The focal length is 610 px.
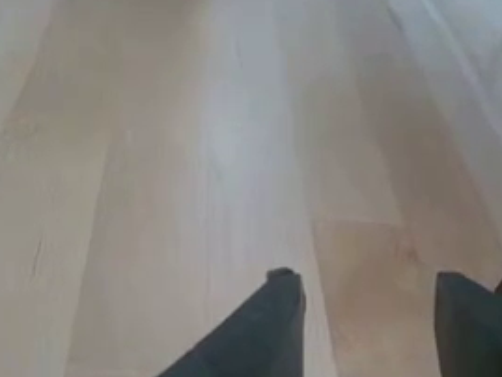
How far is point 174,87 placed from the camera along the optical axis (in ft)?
1.14

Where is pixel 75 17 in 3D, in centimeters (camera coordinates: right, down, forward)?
(-10.8, -10.6, 38.8)

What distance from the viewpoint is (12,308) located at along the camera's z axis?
0.22 m

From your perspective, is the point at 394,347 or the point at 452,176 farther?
the point at 452,176

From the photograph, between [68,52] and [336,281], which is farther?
[68,52]

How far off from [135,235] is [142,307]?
38mm

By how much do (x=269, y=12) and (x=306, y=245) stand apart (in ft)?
0.76

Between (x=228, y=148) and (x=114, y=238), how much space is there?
0.08m

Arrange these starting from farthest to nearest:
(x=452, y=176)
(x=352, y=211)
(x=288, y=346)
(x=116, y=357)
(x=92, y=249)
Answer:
(x=452, y=176) → (x=352, y=211) → (x=92, y=249) → (x=116, y=357) → (x=288, y=346)

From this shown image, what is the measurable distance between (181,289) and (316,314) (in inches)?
2.12

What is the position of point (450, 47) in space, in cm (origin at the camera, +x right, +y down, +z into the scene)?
(15.1, -10.6, 44.5)

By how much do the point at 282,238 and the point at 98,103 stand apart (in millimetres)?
126

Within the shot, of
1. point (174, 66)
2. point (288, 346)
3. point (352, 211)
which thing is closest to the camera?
point (288, 346)

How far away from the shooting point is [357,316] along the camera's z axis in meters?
0.24

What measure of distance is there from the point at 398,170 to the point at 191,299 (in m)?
0.14

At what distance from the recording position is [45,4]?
39.5 centimetres

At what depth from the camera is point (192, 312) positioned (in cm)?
23.1

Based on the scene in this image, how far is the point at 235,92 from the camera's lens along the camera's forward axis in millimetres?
351

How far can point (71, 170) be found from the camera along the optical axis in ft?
0.92

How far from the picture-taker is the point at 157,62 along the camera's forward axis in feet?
1.20

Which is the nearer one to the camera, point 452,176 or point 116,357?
point 116,357

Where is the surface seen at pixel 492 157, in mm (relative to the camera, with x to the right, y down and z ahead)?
(142, -18, 343)

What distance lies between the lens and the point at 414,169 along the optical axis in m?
0.32
